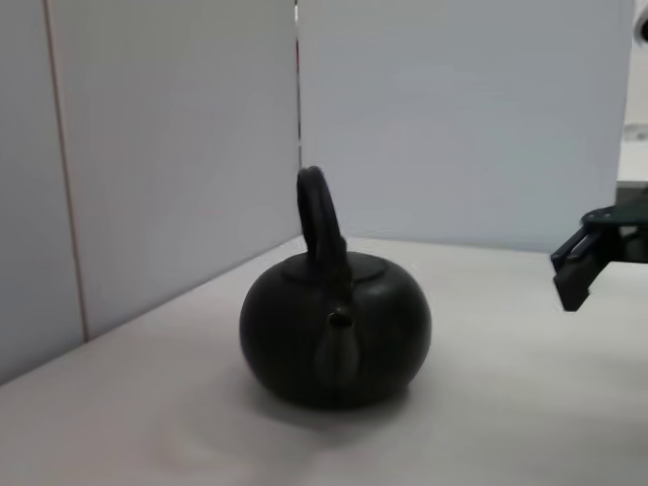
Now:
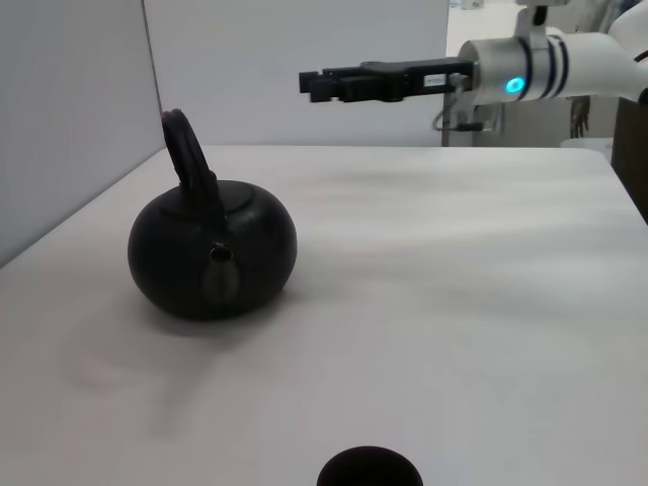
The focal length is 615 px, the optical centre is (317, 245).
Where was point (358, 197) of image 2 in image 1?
[505, 302]
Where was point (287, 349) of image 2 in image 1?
[408, 457]
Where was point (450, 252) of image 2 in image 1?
[623, 372]
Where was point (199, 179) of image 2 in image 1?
[328, 239]
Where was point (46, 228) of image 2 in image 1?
[169, 298]
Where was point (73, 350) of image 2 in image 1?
[165, 420]
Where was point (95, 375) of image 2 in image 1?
[182, 450]
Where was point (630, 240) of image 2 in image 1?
out of view
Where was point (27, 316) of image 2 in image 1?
[129, 378]
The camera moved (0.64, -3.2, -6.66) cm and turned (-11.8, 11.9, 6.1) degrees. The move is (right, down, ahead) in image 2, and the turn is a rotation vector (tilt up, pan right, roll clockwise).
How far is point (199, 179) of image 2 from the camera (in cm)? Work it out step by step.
Match in image 1: (328, 239)
Lens distortion: small
With the camera's turn undone = (328, 239) rotated by (11.8, -11.9, -6.1) degrees = (190, 115)
Disparity in y = 115 − 179 = -64 px
Pixels from centre = 115 − 245 = -130 px
Depth = (focal length × move down − pixels from centre × move ahead) ÷ disparity = (615 × (-3.2) − (-130) × (-6.66)) ÷ (-64) = (-1968 − 865.8) ÷ (-64) = -2833.8 ÷ (-64) = 44.3 cm
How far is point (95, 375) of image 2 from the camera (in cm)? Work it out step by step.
Match in image 1: (182, 450)
Lens distortion: small
With the camera's turn undone = (182, 450) rotated by (11.8, -11.9, -6.1) degrees = (67, 345)
Disparity in y = 345 − 375 = -30 px
Pixels from centre = 345 − 245 = 100 px
Depth = (focal length × move down − pixels from centre × move ahead) ÷ disparity = (615 × (-3.2) − 100 × (-6.66)) ÷ (-30) = (-1968 − (-666)) ÷ (-30) = -1302 ÷ (-30) = 43.4 cm
